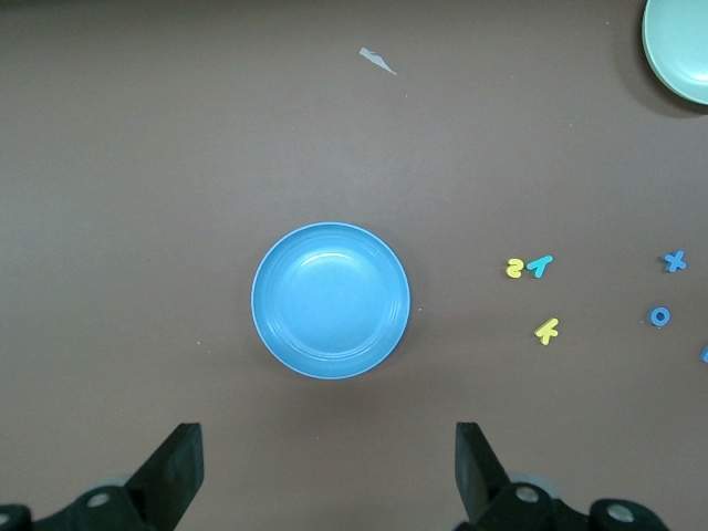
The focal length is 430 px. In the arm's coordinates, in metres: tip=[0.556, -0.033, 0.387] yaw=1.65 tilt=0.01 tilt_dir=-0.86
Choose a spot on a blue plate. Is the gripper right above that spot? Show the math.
Blue plate: pixel (330, 295)
Spot straight below the gripper: (352, 290)
Error right in the picture ≈ -0.029 m
Error up in the picture ≈ -0.006 m
Picture right, in the arm's axes = (cos(yaw), sin(yaw)) = (cos(1.65), sin(1.65)) = (-0.079, 0.997)
Picture up, in the arm's axes = (-sin(yaw), cos(yaw)) = (-0.997, -0.079)
Move = error right · picture right + error up · picture up = -0.029 · (-0.079, 0.997) + (-0.006) · (-0.997, -0.079) = (0.008, -0.028) m
Target = tip + move = (0.556, -0.033) + (0.008, -0.028) = (0.564, -0.061) m
Distance to move = √(0.008² + (-0.028)²) = 0.029 m
Lined up (within 0.02 m)? 0.029 ≥ 0.02, so no
